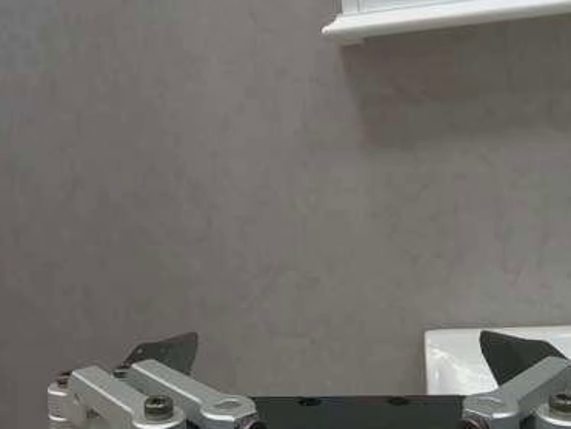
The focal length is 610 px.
Prompt: If you measured from the camera, would point column 80, row 348 or point column 411, row 168 be closer?
Response: point column 411, row 168

Prompt: Find the distance between point column 565, row 37 and point column 328, row 314.
Response: 44.2 cm

Prompt: How far away from the viewer does point column 134, row 39 sit?
Response: 78.1 cm

